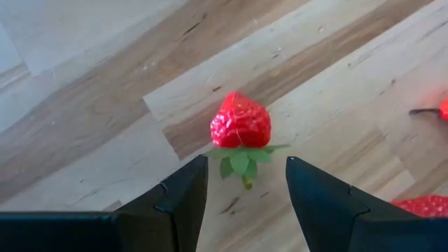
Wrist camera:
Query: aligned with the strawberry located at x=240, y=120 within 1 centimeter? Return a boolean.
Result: false
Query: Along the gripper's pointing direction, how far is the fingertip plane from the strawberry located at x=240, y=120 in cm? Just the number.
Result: 0.7
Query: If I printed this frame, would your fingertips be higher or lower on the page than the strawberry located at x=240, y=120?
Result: lower
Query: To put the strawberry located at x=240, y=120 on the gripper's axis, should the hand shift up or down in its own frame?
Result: up
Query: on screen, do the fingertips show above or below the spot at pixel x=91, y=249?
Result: above
